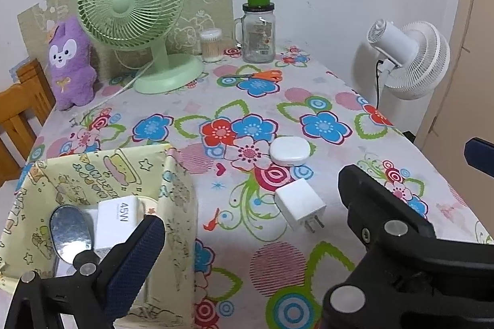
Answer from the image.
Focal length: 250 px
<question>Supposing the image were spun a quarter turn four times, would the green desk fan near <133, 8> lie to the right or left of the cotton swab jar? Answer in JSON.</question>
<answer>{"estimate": "left"}</answer>
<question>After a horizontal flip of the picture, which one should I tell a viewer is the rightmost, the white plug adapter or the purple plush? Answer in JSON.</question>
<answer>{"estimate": "the purple plush"}</answer>
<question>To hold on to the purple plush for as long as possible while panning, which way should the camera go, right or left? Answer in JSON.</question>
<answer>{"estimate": "left"}</answer>
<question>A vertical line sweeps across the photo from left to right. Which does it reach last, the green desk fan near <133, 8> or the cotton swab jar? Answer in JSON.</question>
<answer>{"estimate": "the cotton swab jar"}</answer>
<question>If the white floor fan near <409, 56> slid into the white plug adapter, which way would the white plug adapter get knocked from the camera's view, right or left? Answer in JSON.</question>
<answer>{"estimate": "left"}</answer>
